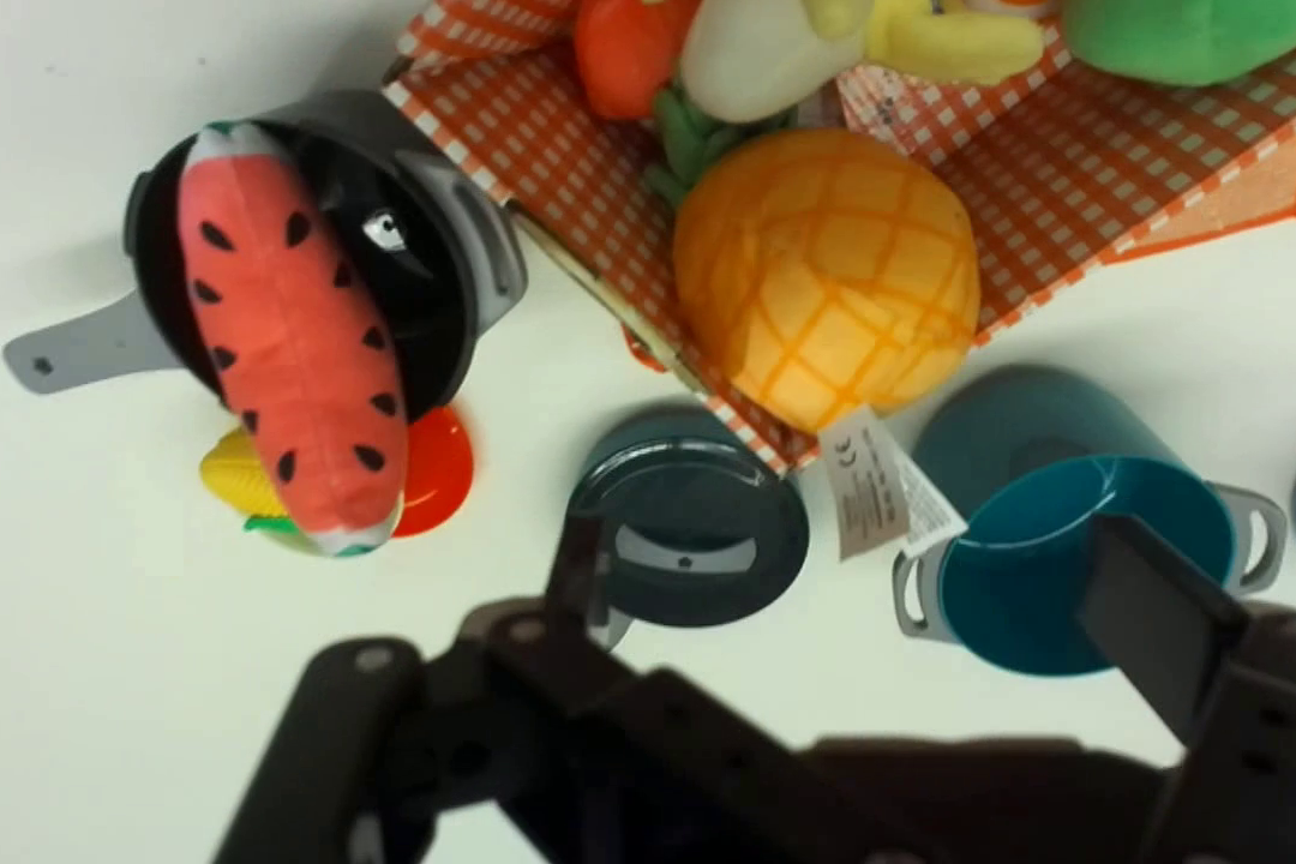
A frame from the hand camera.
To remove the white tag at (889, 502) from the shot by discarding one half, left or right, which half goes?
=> right
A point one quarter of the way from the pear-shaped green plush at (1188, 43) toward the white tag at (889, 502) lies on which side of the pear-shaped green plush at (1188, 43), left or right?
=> left
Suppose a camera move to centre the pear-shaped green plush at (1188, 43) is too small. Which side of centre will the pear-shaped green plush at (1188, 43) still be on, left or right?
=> right
